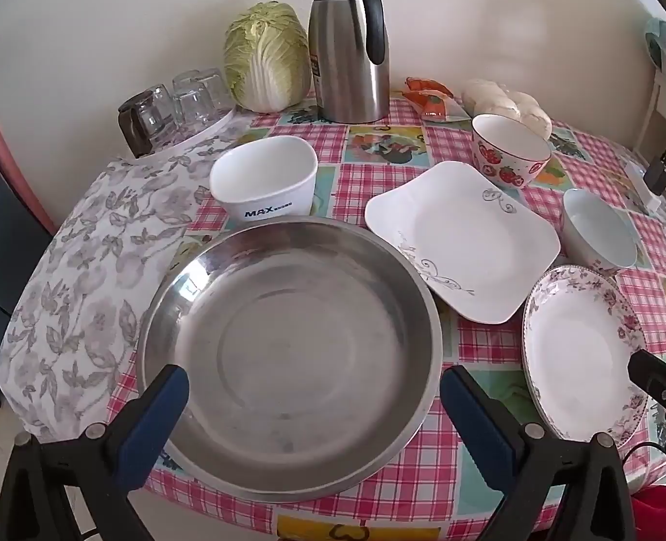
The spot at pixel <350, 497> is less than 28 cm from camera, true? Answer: yes
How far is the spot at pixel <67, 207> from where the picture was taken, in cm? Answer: Approximately 91 cm.
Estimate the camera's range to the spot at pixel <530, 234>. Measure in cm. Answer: Depth: 26 cm.
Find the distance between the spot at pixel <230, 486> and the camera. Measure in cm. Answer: I'd estimate 14 cm.
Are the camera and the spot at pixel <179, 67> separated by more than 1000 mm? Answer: no
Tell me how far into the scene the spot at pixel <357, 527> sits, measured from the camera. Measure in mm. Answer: I'd say 143 mm.
